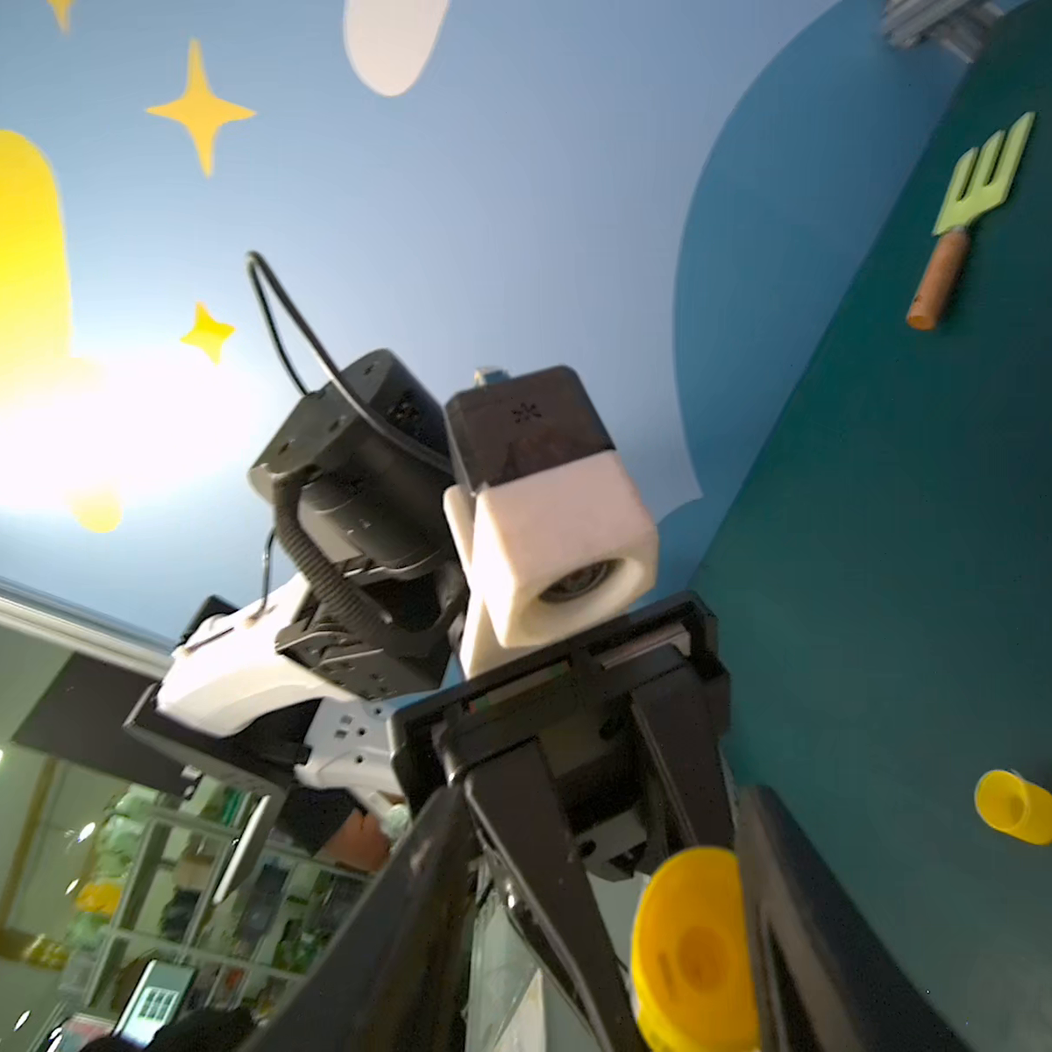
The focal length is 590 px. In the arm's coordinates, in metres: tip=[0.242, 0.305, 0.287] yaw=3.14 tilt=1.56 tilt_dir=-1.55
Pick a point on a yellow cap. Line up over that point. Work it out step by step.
Yellow cap: at (694, 988)
Spot straight below the gripper: (618, 833)
Offset right in the image ~ -0.013 m, ignoring height (the point only appears right of the landing spot because of the viewpoint)
Offset up in the image ~ -0.010 m
Image right, in the arm's axes = (cos(yaw), sin(yaw)) = (cos(3.14), sin(3.14)) = (-1.000, 0.002)
Image up, in the arm's axes = (-sin(yaw), cos(yaw)) = (-0.002, -1.000)
Move = offset right * image right + offset up * image up = -0.013 * (-1.000, 0.002) + (-0.010) * (-0.002, -1.000) = (0.013, 0.010) m
New position = tip + move = (0.242, 0.305) + (0.013, 0.010) = (0.255, 0.315) m
Length of the move = sqrt(0.013**2 + 0.010**2) = 0.016 m
Lined up before the move (within 0.02 m)? 0.016 < 0.02, so yes
